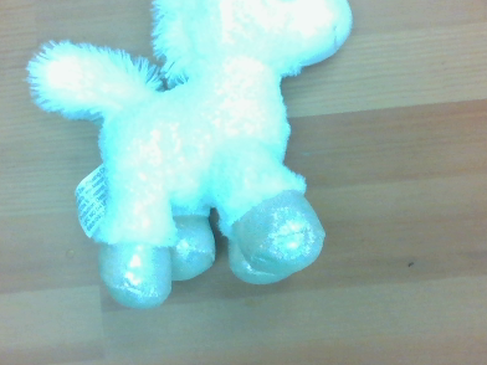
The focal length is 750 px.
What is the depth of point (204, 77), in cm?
38.7
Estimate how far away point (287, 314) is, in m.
0.432
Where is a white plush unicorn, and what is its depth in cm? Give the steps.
Position in the image: (194, 135)
Edge pixels: (106, 203), (351, 25)
Size in pixels = sqrt((351 - 106)^2 + (203 - 25)^2) = 303 px
Real size: about 16.1 cm
Distance = focal length * real size / size in pixels = 750 * 16.1 / 303 = 39.9 cm
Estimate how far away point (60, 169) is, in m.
0.439
